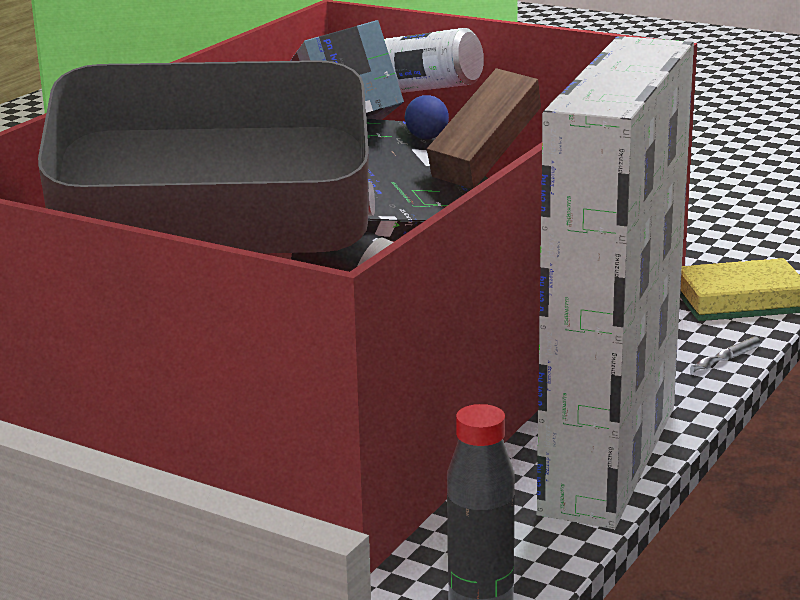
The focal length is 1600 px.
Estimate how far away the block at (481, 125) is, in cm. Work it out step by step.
Physical size ≈ 5.3 cm
Edge pixels: (461, 108), (507, 146)
Apparent size = √((507 - 461)² + (146 - 108)²) = 60 px
Distance from the camera = focal length · physical size / apparent size = 1600 · 5.3 / 60 = 141.3 cm
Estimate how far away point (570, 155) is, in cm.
102.0
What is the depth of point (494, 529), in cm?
100.1
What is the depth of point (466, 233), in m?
1.107
